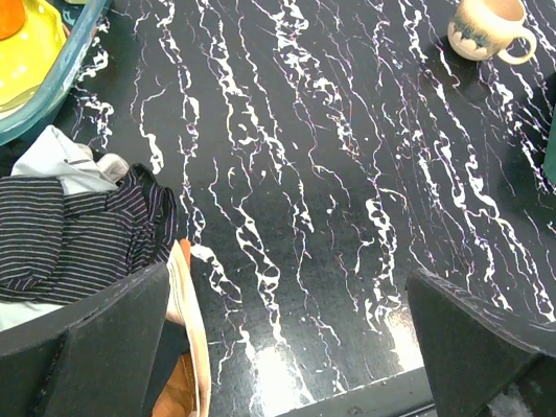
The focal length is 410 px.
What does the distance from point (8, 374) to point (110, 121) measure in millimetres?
455

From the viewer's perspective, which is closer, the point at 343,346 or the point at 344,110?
the point at 343,346

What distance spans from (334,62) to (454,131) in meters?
0.201

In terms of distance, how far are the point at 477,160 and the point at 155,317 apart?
557mm

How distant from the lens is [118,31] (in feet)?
1.741

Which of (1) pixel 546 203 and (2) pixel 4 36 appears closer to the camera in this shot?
(2) pixel 4 36

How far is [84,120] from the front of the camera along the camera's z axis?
46.9 centimetres

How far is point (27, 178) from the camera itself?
35.4 cm

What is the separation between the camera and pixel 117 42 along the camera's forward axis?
0.523 m

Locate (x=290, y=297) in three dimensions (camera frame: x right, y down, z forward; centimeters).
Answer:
(1.3, 9.5, 43.4)

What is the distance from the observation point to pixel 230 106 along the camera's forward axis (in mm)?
519

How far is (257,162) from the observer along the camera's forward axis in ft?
1.620

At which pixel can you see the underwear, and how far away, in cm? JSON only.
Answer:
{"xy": [65, 236], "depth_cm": 35.9}

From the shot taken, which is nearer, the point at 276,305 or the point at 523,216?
the point at 276,305

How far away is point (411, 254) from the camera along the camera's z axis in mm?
487

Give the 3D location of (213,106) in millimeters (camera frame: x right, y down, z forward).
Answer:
(-80, -127, 514)

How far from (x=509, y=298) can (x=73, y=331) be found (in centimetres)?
53.3

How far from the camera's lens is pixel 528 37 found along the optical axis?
0.595 meters
